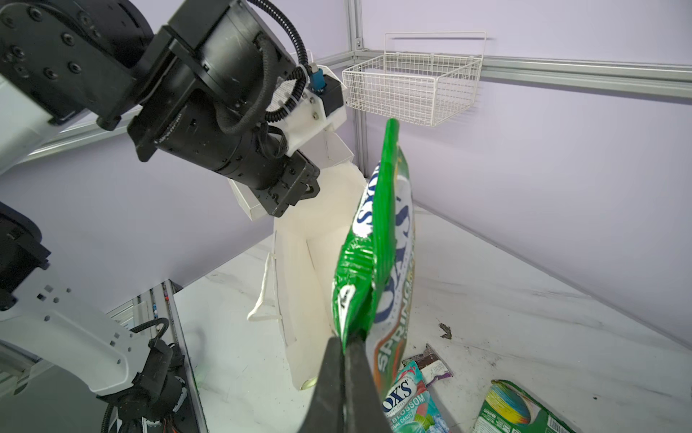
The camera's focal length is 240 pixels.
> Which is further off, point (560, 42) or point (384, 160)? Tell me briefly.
Looks like point (560, 42).
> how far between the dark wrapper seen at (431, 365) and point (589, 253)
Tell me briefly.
approx 39.9 cm
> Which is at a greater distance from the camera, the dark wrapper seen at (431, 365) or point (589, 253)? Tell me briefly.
Looks like point (589, 253).
